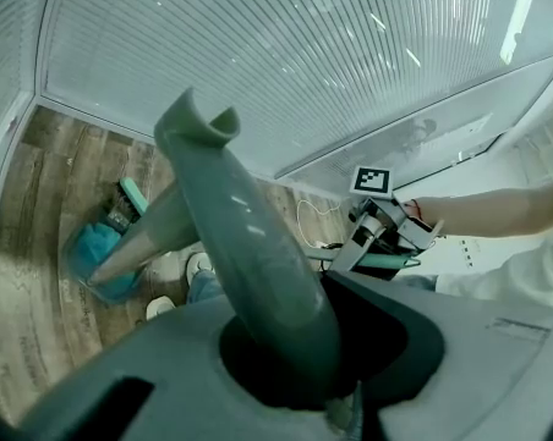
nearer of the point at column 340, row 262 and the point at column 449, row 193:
the point at column 340, row 262
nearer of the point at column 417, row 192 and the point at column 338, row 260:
the point at column 338, row 260
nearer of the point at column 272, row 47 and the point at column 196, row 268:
the point at column 272, row 47
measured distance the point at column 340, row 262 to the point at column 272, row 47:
23.2 inches
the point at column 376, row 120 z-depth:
30.8 inches
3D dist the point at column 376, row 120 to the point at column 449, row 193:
99.8 inches
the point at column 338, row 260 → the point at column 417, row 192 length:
119.8 inches
